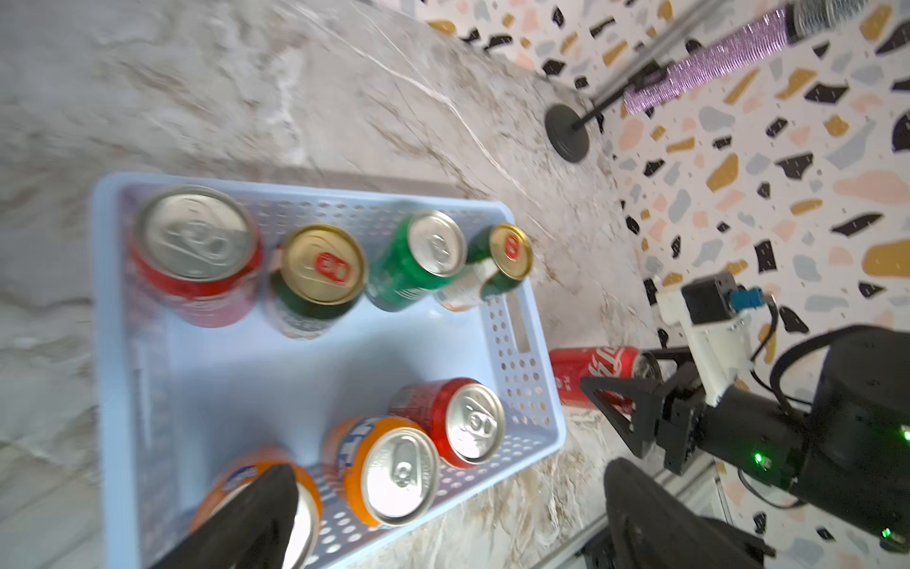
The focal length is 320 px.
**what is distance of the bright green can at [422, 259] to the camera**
9.9 in

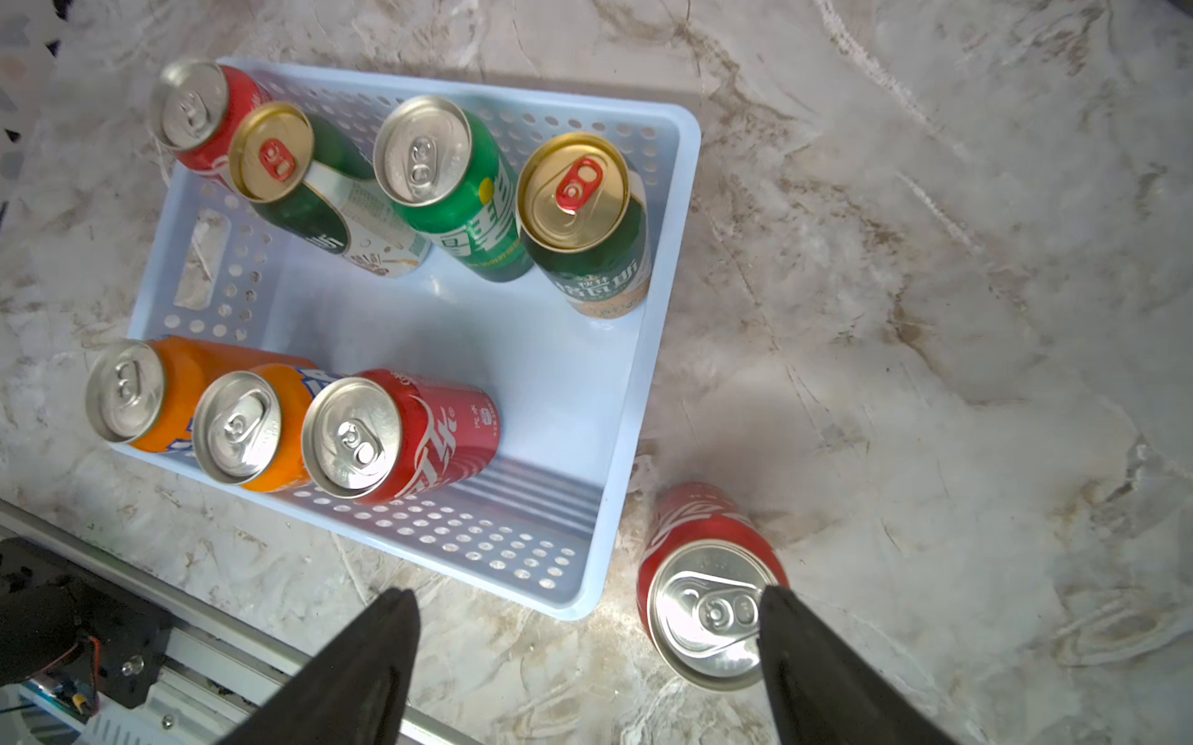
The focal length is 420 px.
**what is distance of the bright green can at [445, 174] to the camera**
8.2 in

